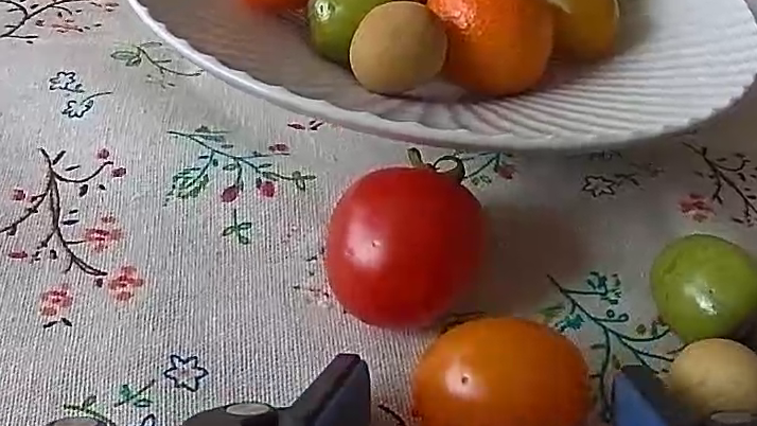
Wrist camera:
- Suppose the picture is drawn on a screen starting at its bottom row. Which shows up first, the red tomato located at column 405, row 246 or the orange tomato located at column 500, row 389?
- the orange tomato
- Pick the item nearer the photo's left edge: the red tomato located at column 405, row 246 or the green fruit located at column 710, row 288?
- the red tomato
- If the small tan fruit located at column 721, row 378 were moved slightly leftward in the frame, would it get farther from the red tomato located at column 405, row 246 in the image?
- no
